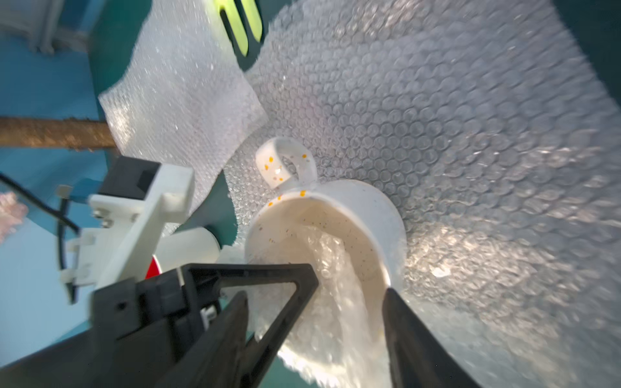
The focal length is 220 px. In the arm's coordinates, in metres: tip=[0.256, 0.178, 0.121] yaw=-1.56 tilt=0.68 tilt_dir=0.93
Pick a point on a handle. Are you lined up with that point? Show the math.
Handle: pixel (279, 147)
Spot straight below the gripper: (380, 242)
Error right in the picture ≈ -0.048 m
Error up in the picture ≈ 0.072 m
Picture right, in the arm's axes = (cos(yaw), sin(yaw)) = (cos(-1.56), sin(-1.56)) = (0.011, -1.000)
Picture up, in the arm's axes = (-sin(yaw), cos(yaw)) = (1.000, 0.011)
Move = error right * picture right + error up * picture up = -0.048 * (0.011, -1.000) + 0.072 * (1.000, 0.011) = (0.071, 0.049) m
New position = tip + move = (0.256, 0.178) + (0.071, 0.049) = (0.327, 0.227) m
Length of the move = sqrt(0.071^2 + 0.049^2) = 0.086 m
Lined up (within 0.02 m)? 0.086 >= 0.02, so no
